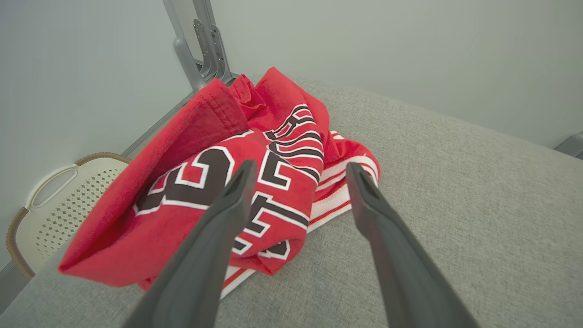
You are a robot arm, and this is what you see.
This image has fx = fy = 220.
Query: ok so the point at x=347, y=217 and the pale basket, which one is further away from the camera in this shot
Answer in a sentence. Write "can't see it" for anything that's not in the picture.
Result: Of the point at x=347, y=217 and the pale basket, the camera is farther from the pale basket.
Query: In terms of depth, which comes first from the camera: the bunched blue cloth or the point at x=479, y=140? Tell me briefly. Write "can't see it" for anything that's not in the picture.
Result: can't see it
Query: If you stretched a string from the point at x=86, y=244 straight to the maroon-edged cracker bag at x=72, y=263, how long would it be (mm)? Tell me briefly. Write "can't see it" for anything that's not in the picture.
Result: can't see it
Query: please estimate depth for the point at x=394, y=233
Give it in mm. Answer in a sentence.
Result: The z-distance from the camera to the point at x=394, y=233 is 68mm.
